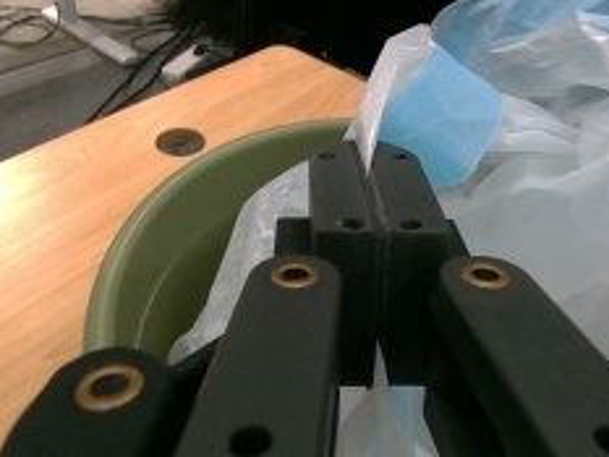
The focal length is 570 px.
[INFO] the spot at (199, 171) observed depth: 23 centimeters.
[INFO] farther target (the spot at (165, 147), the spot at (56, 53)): The spot at (56, 53).
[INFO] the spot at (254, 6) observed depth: 166 centimeters.
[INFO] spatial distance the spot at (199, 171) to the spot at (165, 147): 35 centimeters.
